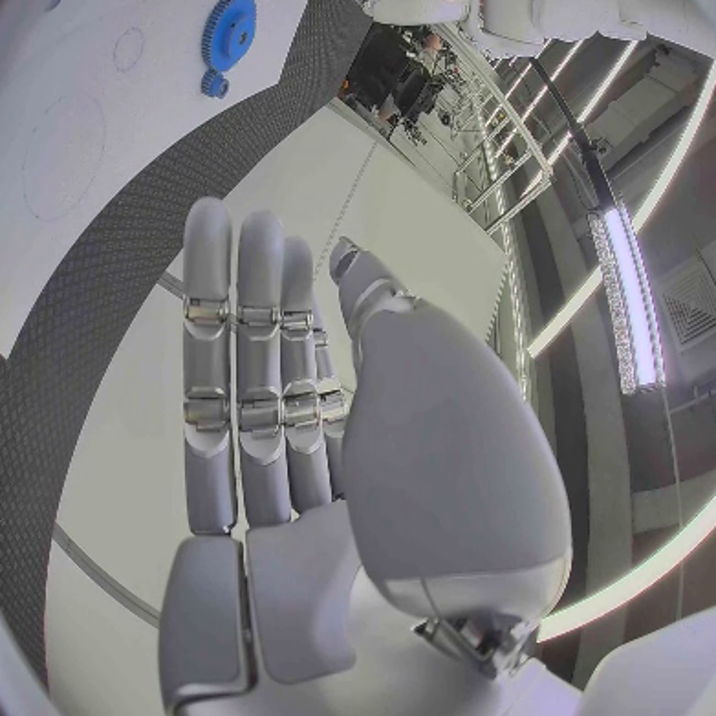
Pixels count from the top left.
By my estimate, point 586,290 is 46.7 inches from the camera.
Seen from the camera, point 290,180 lies further off than point 224,187 by about 28.9 inches.
In this image, the depth of point 462,284 is roughly 49.5 inches.
By my estimate, point 530,303 is 88.2 inches from the camera.
The photo places point 314,178 at a depth of 42.3 inches.
The camera is separated from point 293,173 by 41.2 inches.
